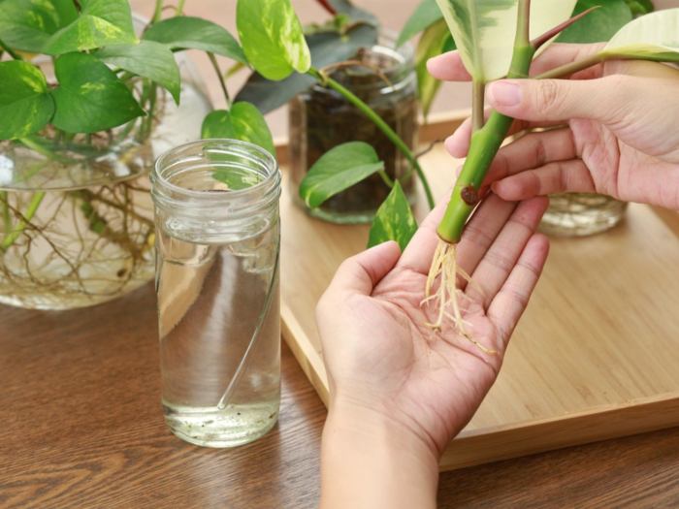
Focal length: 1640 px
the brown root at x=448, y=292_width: 2.8 cm
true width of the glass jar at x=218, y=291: 5.9 cm
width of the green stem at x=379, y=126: 0.5 cm
